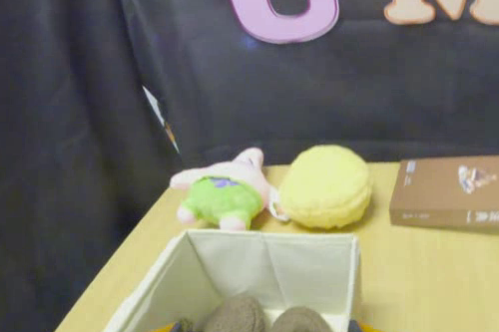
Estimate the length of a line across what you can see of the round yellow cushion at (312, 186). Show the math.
Actual span ≈ 15.2 cm
Endpoints: (280, 186), (370, 186)
Apparent span = 370 - 280 = 90 px
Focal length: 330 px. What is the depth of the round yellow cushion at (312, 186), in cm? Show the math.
Distance from the camera = focal length · actual span / apparent span = 330 · 15.2 / 90 = 55.7 cm
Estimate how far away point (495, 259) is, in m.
0.412
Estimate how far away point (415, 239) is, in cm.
49.7
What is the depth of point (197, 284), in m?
0.379
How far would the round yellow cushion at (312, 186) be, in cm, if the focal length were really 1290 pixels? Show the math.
Distance from the camera = focal length · actual span / apparent span = 1290 · 15.2 / 90 = 217.9 cm
